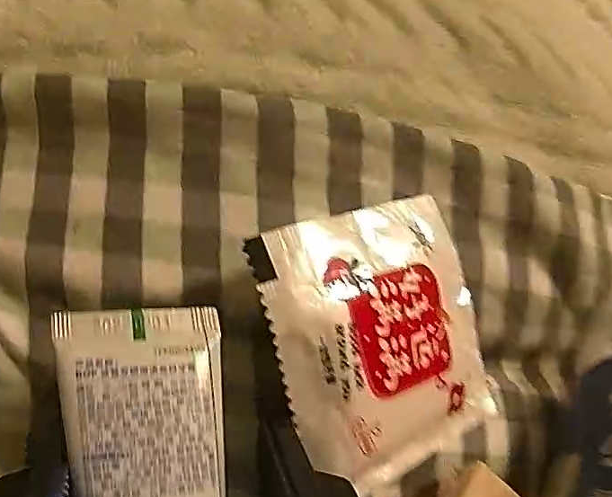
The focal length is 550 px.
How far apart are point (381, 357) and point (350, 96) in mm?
69

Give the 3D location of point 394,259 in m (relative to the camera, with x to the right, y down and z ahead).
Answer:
(0.021, 0.002, 0.127)

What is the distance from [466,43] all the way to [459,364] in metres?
0.10

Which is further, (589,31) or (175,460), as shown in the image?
(589,31)

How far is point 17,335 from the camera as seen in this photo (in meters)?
0.11

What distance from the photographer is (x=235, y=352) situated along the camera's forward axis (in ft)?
0.40

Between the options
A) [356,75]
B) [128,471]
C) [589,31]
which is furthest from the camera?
[589,31]

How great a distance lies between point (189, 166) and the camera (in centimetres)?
13.0

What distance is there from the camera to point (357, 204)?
0.456 ft

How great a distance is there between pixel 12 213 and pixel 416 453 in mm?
109

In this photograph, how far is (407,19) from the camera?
161mm

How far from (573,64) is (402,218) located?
112mm

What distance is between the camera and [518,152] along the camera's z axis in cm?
15.9

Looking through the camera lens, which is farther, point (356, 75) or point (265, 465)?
point (356, 75)

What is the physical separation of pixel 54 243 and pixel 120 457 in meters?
0.05

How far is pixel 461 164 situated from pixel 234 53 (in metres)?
0.07

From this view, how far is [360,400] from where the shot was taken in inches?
4.51

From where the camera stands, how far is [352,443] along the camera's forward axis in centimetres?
11.1

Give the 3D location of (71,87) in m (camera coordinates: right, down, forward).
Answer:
(-0.056, -0.041, 0.125)

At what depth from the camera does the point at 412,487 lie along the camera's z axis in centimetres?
12.0

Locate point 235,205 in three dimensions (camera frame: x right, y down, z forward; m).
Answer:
(-0.016, -0.010, 0.131)

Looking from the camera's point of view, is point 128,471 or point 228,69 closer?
point 128,471

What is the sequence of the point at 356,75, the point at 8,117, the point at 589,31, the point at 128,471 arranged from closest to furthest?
the point at 128,471
the point at 8,117
the point at 356,75
the point at 589,31
